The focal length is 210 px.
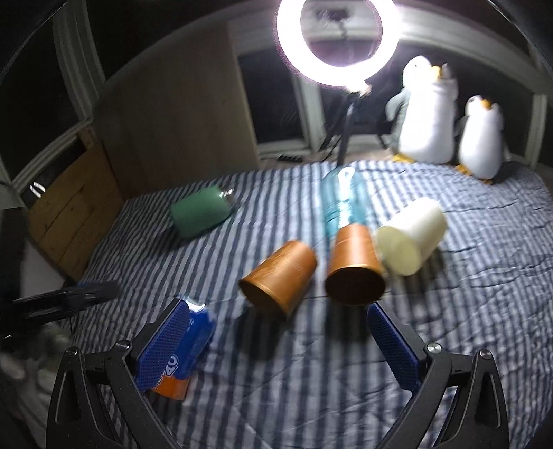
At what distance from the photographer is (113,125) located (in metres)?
0.432

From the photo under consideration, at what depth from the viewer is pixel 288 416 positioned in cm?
16.0

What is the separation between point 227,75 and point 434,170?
1.625 ft

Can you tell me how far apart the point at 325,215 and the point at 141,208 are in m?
0.517

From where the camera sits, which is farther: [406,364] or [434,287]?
[434,287]

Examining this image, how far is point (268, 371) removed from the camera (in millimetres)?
202

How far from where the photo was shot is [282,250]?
0.248 meters

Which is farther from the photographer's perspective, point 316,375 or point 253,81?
point 253,81

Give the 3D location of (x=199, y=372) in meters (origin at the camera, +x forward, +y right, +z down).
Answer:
(0.212, -0.095, 0.166)

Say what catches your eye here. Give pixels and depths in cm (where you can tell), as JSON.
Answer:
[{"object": "bright ring light", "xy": [337, 38]}, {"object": "clear blue cup", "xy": [342, 200]}, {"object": "cream cup", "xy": [409, 240], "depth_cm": 19.8}, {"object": "green bottle", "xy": [202, 210], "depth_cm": 35.5}]

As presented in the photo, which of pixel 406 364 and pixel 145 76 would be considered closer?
pixel 406 364

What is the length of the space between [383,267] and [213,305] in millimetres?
235

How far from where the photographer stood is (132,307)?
301mm

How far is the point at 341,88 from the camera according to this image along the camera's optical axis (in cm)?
40.1

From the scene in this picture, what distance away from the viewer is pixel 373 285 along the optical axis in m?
0.212

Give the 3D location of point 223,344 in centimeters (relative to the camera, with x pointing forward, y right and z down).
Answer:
(23.4, -6.5, 13.2)

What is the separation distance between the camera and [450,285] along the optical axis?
203 millimetres

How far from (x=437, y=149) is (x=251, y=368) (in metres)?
0.542
